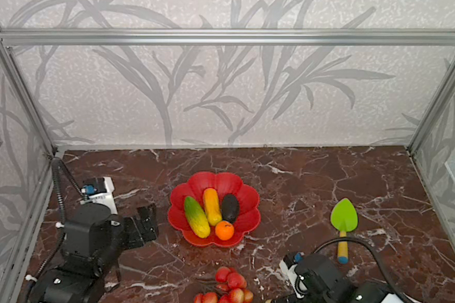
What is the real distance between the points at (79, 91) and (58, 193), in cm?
64.8
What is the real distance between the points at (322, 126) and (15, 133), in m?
0.925
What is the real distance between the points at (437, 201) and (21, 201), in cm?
124.9
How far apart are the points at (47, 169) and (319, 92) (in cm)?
89.1
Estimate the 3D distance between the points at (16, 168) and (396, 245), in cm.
107.3
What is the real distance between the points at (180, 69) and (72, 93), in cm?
32.8
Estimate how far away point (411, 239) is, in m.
1.031
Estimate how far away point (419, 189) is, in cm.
115.0
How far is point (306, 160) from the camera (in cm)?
121.0
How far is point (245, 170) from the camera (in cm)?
118.0
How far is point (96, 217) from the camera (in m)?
0.573
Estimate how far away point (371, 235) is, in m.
1.042
